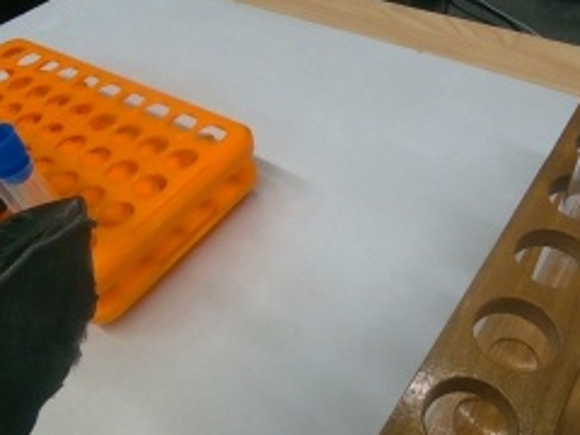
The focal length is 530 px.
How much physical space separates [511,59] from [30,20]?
1.534ft

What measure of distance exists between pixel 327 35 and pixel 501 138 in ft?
0.605

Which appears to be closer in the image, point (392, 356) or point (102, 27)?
point (392, 356)

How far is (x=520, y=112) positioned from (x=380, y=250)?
14.7cm

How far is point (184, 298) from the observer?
0.273 metres

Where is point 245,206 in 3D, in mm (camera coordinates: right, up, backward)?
(-26, 7, -311)

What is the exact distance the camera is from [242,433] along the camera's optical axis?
223mm

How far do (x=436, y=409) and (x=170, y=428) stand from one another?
0.111 metres

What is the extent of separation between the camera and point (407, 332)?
0.802 feet

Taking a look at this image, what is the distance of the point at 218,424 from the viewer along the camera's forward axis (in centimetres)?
22.7

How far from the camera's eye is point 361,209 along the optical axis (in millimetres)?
299

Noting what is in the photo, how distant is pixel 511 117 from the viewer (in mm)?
336

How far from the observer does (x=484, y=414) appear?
0.197 meters

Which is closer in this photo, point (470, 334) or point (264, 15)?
point (470, 334)

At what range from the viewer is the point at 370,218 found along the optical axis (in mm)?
294

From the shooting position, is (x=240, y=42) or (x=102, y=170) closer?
(x=102, y=170)

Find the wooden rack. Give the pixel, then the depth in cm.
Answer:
[508,344], 21.9 cm

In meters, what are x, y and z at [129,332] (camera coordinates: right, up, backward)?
(-0.079, -0.056, -0.264)
